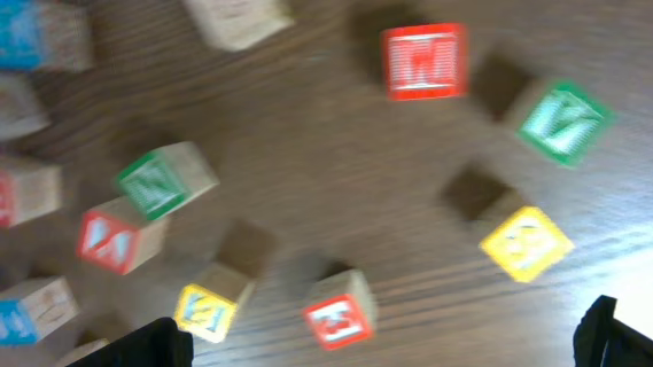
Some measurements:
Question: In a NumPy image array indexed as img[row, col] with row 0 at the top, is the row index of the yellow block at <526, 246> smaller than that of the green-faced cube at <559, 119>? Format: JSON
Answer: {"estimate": "no"}

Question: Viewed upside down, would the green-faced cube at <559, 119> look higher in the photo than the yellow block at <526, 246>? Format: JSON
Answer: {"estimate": "no"}

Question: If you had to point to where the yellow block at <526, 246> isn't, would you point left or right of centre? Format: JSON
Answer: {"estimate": "left"}

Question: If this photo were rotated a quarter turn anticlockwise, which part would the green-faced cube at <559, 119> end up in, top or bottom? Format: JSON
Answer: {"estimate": "top"}

